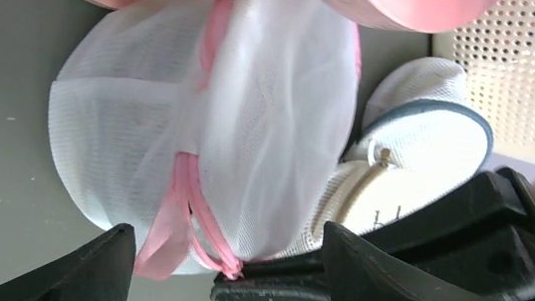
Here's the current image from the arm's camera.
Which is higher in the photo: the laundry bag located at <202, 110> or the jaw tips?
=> The laundry bag located at <202, 110> is higher in the photo.
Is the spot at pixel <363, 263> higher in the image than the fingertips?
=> No.
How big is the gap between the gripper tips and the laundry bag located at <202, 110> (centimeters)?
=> It's 4.7 centimeters.
